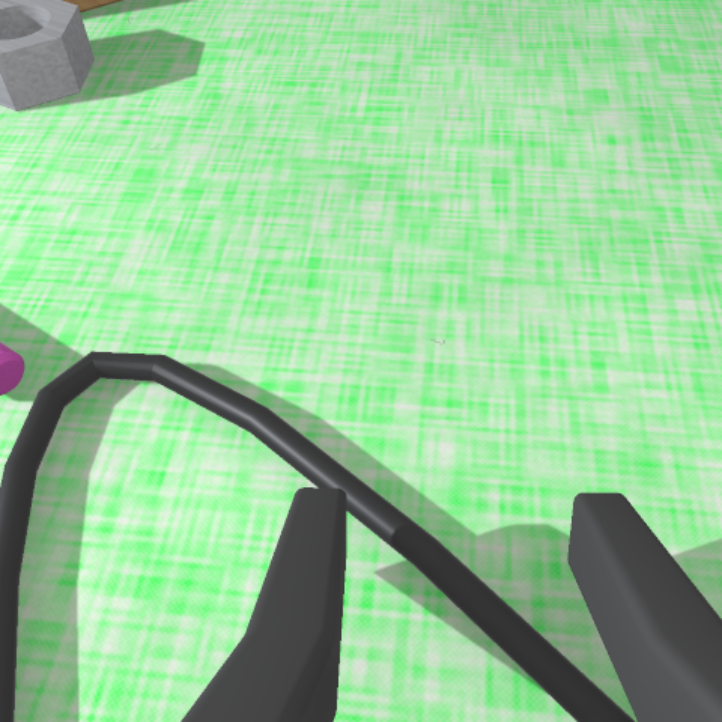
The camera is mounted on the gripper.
1. The gripper should point straight at the nut. How far must it move in each in-plane direction (centimeters)? Leave out the unit. Positive means right and down.
(-8.8, -6.0)
2. If the end effector should aim straight at pixel (215, 549), what in-plane move is needed (centimeters)? Leave out the unit. Count right and down as positive.
(-3.2, 0.7)
3. How far across, left or right, is pixel (698, 251) from the jaws (centimeters)? Leave out the unit. Positive means right.
4.8
4. How far away along the pointing direction is the nut from the gripper fingertips (centimeters)? Leave out the unit.
9.5
